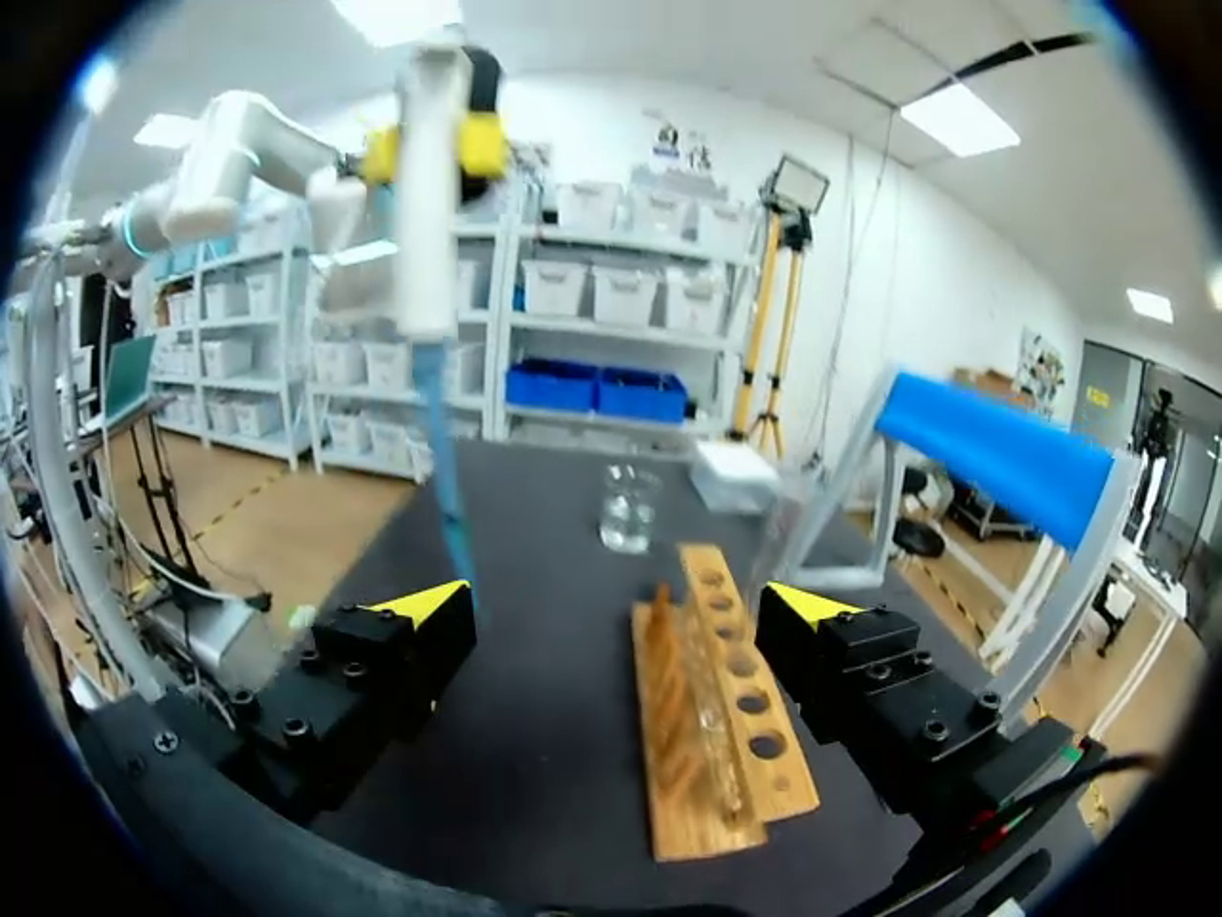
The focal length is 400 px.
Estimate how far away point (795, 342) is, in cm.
233.7
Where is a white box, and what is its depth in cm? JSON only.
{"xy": [625, 295], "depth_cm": 165.9}
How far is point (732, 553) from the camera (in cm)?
48.9
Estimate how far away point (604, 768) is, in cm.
20.6
